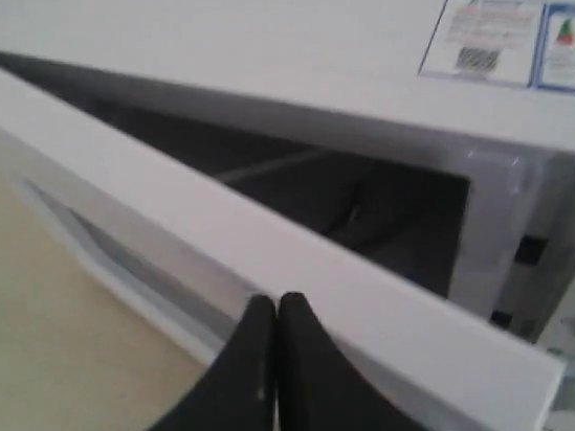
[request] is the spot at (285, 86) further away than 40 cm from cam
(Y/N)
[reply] N
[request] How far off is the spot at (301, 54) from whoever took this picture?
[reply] 24.5 cm
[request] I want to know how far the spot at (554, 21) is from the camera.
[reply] 23.4 cm
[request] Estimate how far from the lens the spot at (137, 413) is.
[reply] 40.6 cm
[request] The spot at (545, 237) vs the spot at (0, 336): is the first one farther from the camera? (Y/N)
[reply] N
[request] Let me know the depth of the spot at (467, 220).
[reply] 23.8 cm
